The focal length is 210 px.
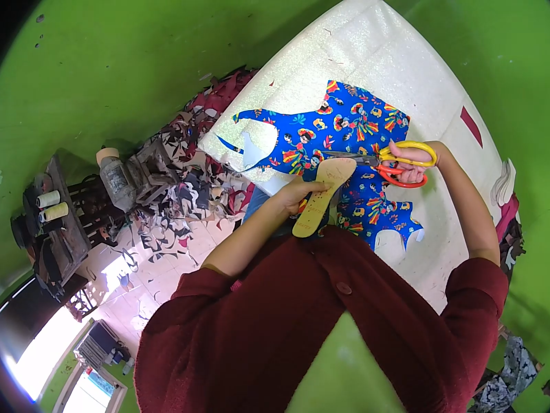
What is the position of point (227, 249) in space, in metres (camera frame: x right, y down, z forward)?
(-0.082, 0.072, 0.347)

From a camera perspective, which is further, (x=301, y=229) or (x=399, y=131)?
(x=399, y=131)

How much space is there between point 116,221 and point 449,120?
150.5cm

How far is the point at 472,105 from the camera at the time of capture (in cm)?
35.8

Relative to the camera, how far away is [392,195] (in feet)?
1.448

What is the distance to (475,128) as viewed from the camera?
1.227 ft

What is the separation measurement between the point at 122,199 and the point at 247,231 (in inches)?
25.45

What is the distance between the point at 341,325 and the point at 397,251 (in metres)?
0.393

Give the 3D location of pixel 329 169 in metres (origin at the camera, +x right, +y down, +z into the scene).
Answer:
(0.102, -0.070, 0.388)

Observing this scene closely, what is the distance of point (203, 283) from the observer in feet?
0.939

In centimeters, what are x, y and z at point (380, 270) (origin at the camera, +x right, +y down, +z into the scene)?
(14.9, 9.3, 26.5)

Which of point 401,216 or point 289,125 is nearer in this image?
point 289,125

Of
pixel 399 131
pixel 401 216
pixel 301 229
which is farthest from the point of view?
pixel 401 216

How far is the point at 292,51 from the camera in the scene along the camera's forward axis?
13.84 inches

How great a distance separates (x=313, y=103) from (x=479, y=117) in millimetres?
532

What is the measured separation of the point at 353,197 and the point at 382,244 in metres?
0.160

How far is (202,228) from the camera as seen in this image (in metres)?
1.223

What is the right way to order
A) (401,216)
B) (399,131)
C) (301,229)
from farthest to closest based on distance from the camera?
(401,216) → (399,131) → (301,229)

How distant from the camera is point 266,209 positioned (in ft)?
1.241

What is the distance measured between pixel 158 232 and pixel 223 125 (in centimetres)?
111.9

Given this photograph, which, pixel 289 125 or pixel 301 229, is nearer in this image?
pixel 301 229

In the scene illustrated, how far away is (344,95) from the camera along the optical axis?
0.379 metres

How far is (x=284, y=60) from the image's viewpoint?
0.359 meters
